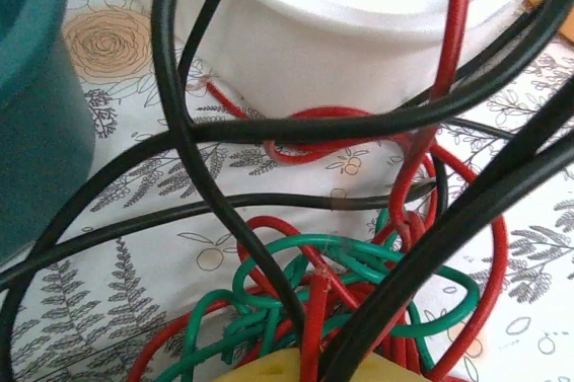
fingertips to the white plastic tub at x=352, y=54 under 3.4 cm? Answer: no
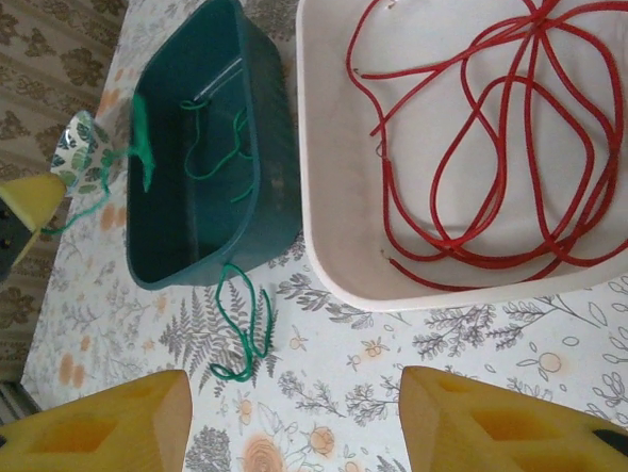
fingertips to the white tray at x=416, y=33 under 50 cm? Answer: yes
